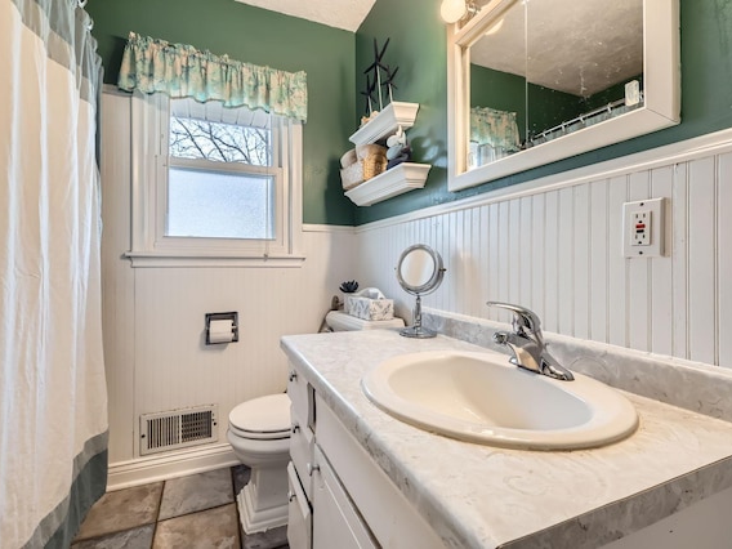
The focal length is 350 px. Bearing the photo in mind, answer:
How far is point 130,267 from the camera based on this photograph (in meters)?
1.59

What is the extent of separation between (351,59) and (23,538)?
7.90 feet

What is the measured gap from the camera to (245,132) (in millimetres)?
1881

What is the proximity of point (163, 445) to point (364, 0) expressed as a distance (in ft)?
7.98

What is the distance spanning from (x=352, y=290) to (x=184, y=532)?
122 cm

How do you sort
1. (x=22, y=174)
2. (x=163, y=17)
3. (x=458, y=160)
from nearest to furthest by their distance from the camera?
(x=22, y=174) < (x=458, y=160) < (x=163, y=17)

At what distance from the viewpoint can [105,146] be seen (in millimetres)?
1553

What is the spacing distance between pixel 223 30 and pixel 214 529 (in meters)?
2.27

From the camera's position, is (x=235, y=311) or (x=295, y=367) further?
(x=235, y=311)

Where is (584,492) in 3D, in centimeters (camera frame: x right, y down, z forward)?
(23, 24, 39)

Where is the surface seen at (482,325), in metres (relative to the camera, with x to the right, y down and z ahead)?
(0.36, 0.16, 1.11)

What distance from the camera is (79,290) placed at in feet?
3.88

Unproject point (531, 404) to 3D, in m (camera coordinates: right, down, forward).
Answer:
(0.35, 0.27, 0.77)

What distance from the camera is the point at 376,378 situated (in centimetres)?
74

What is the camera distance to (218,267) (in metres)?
1.76

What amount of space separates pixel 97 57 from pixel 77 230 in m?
0.79

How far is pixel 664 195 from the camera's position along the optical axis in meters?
0.71

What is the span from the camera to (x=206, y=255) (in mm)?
1726

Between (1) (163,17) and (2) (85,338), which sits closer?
(2) (85,338)

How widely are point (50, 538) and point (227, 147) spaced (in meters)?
1.69

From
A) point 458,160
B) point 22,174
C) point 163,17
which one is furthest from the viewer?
point 163,17

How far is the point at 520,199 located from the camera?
3.31 ft

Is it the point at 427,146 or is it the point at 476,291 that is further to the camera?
the point at 427,146
